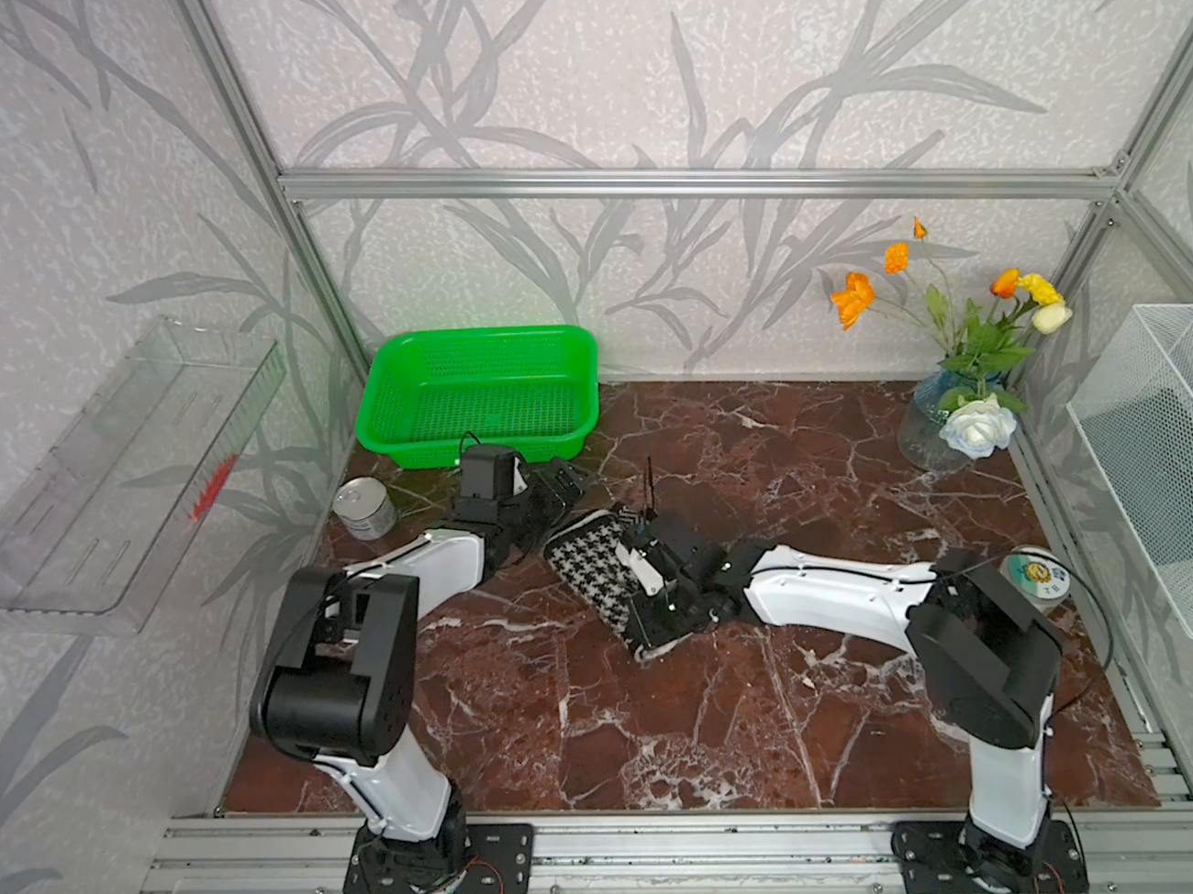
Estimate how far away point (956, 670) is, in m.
0.486
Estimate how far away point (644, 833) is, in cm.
78.2
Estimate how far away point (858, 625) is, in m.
0.571
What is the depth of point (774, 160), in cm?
96.6
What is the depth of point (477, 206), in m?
1.009
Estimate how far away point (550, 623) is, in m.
0.936
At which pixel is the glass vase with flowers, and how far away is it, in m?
(964, 410), 0.831 m
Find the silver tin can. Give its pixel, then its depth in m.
(367, 512), 0.983 m
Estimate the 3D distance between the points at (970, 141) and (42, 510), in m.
1.158
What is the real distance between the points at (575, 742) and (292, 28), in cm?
94.1
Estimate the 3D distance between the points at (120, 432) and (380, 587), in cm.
43.9
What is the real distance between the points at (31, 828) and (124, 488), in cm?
32.0
